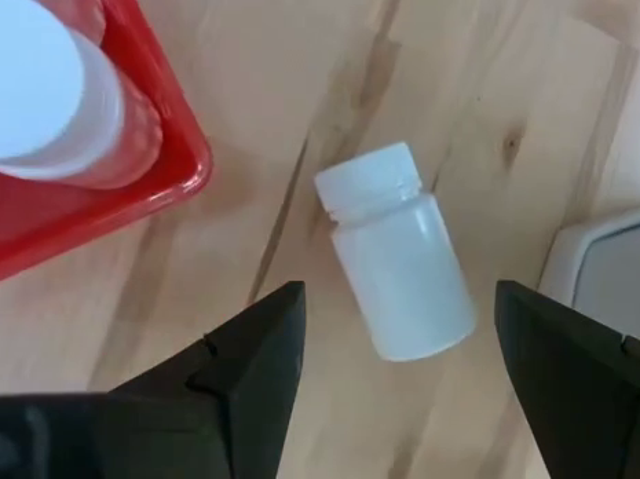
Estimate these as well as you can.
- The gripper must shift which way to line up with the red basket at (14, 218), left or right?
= left
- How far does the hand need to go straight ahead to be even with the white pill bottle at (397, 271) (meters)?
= 0.037
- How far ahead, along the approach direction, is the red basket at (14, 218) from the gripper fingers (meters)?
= 0.048
